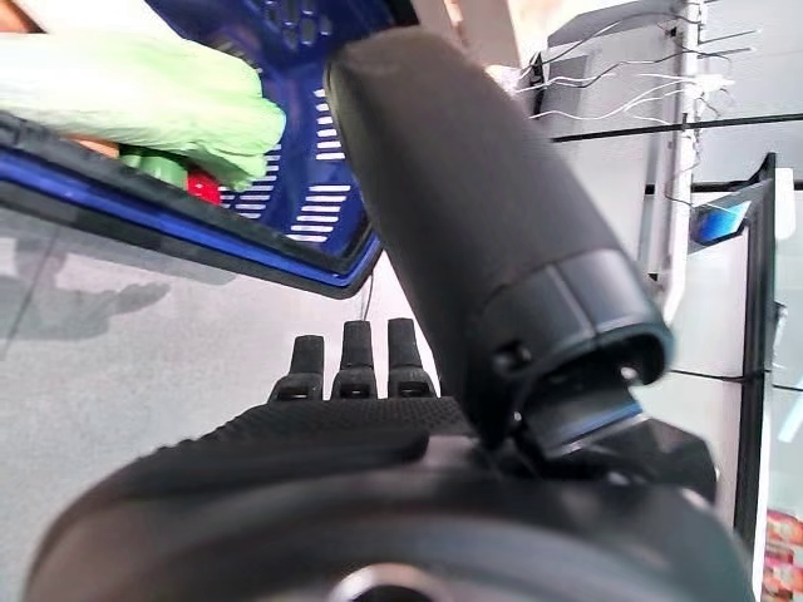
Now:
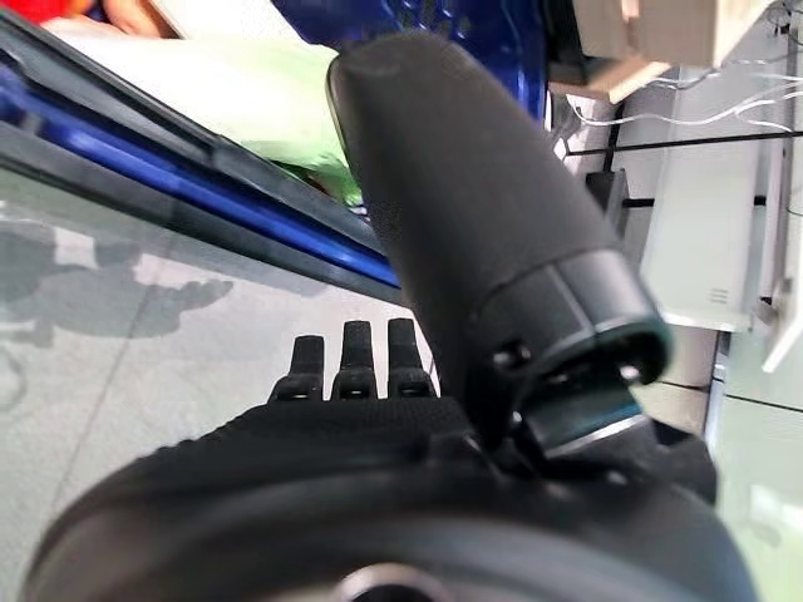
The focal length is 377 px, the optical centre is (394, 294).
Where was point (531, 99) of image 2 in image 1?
hidden
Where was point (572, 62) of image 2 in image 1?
hidden
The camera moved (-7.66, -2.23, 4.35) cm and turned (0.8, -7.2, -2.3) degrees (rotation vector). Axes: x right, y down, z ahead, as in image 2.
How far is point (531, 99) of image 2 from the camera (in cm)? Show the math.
In image 1: hidden, so can't triangulate
Depth ≈ 36.8 cm
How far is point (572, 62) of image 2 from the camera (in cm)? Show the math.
In image 1: hidden, so can't triangulate
Depth ≈ 37.7 cm
